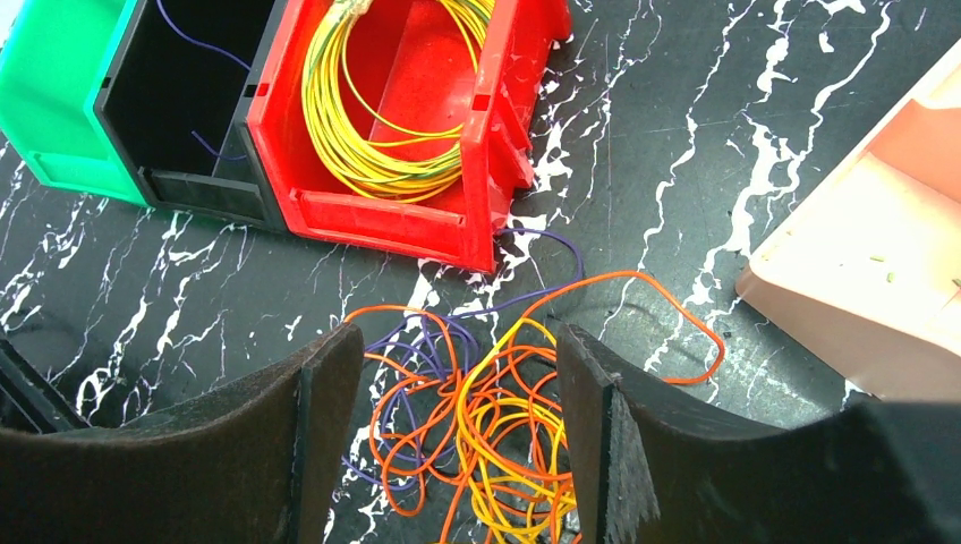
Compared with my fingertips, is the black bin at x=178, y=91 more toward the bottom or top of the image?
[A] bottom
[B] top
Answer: B
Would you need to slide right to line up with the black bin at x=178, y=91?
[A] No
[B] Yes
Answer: A
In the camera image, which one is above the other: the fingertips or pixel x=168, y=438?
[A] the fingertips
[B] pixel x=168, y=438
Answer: A
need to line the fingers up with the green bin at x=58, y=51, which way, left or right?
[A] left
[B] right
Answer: A
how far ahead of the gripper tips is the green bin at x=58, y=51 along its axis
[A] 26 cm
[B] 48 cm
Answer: A
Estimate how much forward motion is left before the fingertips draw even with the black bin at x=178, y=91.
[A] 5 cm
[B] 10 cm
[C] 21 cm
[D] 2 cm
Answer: C
